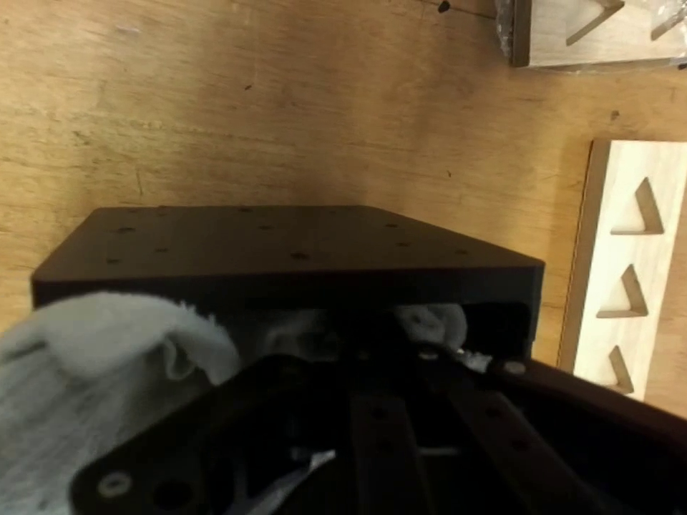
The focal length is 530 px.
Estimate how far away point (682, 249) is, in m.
0.317
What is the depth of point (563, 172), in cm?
28.9
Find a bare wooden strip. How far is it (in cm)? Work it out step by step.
Pixel: (632, 264)
Edge pixels: (575, 255), (668, 272)
Apparent size = √((668 − 575)² + (272 − 255)²) = 95 px
Physical size ≈ 5.7 cm
Distance from the camera = focal length × physical size ÷ apparent size = 530 × 5.7 ÷ 95 = 31.8 cm
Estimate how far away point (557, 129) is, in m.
0.283
